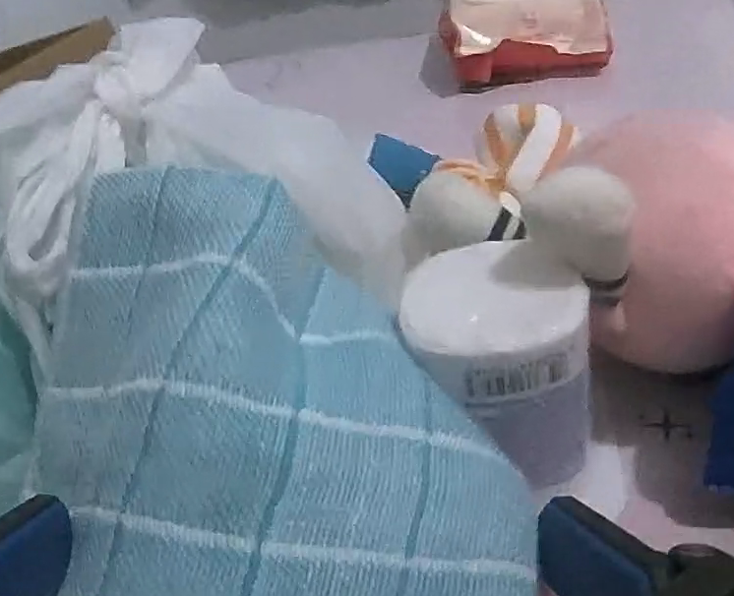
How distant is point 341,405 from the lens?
0.156 m

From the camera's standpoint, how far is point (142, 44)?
26.1cm

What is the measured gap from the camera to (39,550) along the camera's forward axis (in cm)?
11.4

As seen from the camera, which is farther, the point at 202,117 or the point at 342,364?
the point at 202,117

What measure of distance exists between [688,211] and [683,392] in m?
0.062

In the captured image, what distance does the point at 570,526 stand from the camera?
0.117m

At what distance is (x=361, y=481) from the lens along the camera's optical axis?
0.145 metres

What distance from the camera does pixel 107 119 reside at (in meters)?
0.225

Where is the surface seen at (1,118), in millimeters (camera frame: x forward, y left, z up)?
(214, 117, 60)

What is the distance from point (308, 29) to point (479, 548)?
5.787 feet

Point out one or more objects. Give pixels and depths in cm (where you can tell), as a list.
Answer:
- pink plush toy (714,245): 17.0 cm
- folded blue checked towel (252,442): 14.4 cm
- white roll (508,353): 16.8 cm
- small striped toy (527,166)
- knotted white bag (134,127): 22.6 cm

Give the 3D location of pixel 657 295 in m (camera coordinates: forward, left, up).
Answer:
(0.175, -0.073, 0.001)

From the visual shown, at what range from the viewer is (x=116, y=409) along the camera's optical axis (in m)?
0.154

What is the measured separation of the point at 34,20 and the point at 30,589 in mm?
1677

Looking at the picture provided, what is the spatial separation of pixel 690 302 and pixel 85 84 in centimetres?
20.0

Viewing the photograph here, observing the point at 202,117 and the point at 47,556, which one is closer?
the point at 47,556

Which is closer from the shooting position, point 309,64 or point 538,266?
point 538,266

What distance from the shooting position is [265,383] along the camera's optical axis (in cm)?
15.2
